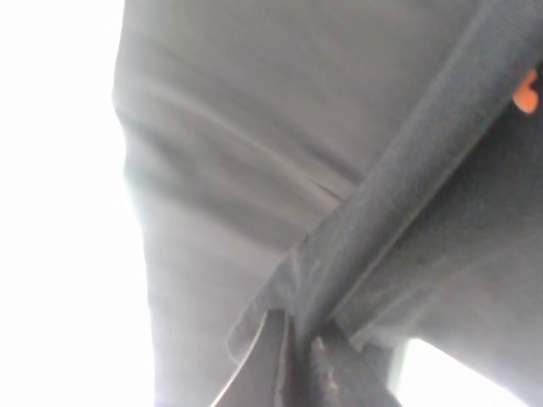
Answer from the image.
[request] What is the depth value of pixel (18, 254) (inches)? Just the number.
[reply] 11.8
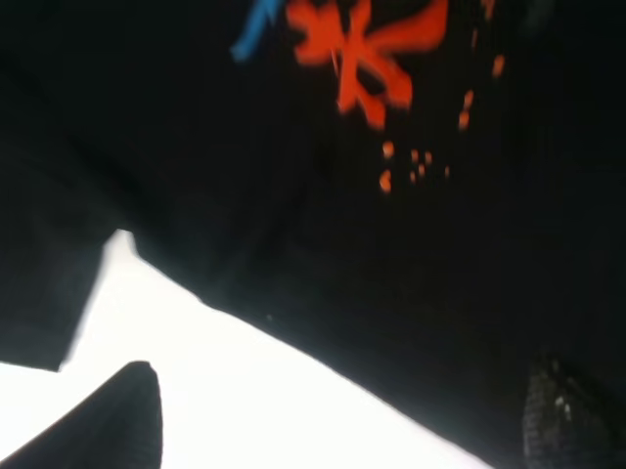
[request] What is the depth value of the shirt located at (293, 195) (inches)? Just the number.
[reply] 10.5
